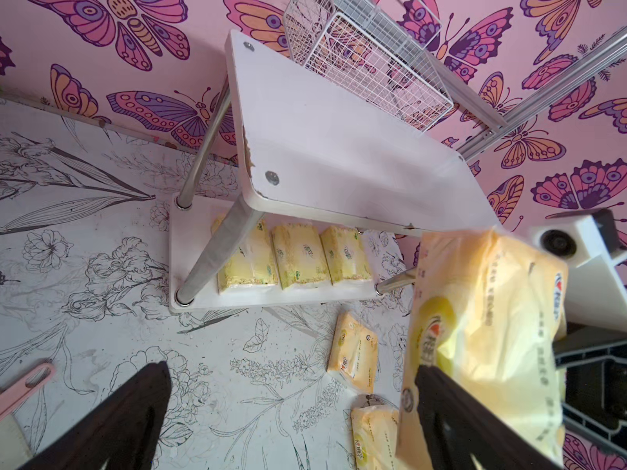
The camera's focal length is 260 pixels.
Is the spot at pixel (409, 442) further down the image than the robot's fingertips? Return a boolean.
True
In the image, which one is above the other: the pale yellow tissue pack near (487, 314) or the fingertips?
The pale yellow tissue pack near (487, 314)
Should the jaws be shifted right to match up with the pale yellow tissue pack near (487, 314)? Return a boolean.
True
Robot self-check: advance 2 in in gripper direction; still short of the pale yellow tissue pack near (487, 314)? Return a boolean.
False
